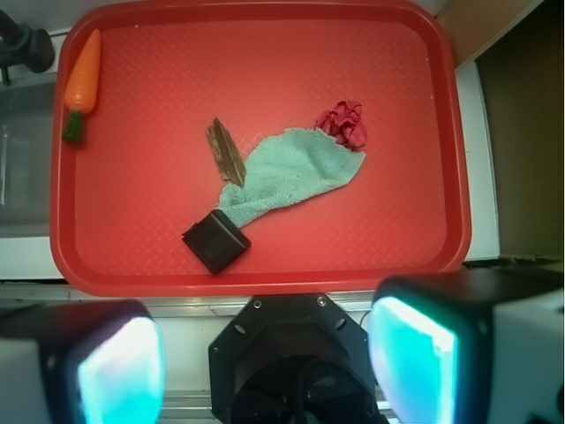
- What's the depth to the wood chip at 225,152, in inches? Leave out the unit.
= 11.0
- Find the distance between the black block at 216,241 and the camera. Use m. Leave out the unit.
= 0.265
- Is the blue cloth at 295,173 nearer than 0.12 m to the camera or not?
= No.
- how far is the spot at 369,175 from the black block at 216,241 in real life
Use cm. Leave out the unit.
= 16.4
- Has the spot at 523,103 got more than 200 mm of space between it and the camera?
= Yes.
